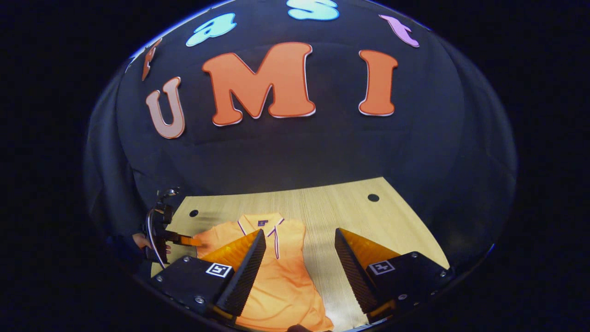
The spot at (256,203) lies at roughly 23.2 in from the camera.
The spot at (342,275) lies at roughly 11.4 in from the camera.
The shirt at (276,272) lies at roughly 12.3 in from the camera.
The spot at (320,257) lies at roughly 13.9 in from the camera.
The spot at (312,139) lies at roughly 19.6 in from the camera.
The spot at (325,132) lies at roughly 18.9 in from the camera.
